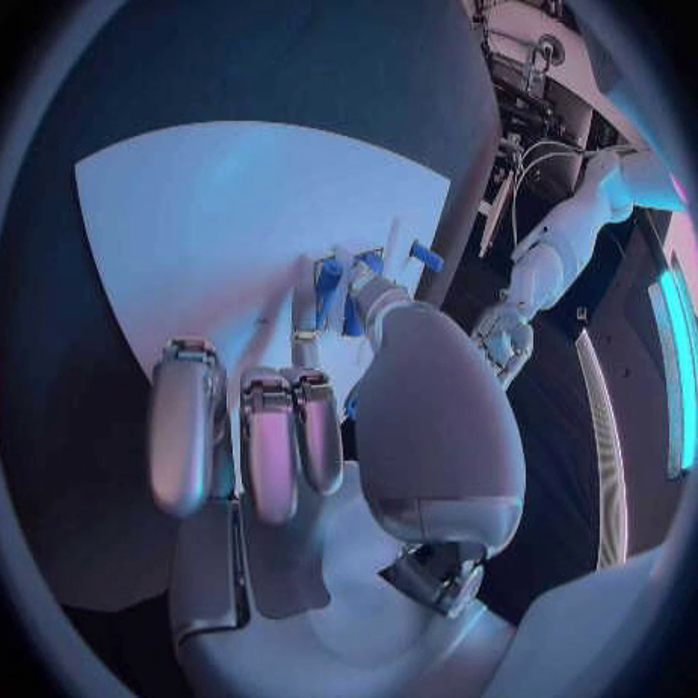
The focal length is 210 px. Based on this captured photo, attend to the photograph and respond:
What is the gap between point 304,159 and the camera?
0.313 ft

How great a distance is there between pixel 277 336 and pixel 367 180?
0.395 feet

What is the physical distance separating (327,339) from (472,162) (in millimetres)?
410

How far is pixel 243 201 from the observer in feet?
0.274

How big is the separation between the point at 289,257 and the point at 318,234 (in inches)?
0.97

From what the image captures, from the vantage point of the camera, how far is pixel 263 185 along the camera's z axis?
0.284ft

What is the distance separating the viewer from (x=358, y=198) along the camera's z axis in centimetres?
14.2

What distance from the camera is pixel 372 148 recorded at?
0.126 metres

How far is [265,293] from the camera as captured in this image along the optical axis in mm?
123

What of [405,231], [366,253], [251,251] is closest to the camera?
[251,251]

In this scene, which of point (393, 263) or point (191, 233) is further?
point (393, 263)

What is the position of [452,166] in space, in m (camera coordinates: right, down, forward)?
(0.163, -0.226, 0.247)

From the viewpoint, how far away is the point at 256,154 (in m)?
0.075

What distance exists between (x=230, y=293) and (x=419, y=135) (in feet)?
0.698

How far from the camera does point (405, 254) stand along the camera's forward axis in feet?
0.808

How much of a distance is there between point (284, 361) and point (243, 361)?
42mm

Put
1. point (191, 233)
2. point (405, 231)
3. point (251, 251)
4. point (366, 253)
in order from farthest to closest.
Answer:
point (405, 231) > point (366, 253) > point (251, 251) > point (191, 233)

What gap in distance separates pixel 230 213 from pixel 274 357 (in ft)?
0.320

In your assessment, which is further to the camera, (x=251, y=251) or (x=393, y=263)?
(x=393, y=263)

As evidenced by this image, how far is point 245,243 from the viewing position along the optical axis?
0.316 ft

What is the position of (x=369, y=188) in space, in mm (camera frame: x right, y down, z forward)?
(17, -103, 145)

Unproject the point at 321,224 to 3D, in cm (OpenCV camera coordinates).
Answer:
(-1.9, -6.8, 13.0)

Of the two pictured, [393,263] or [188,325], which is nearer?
[188,325]
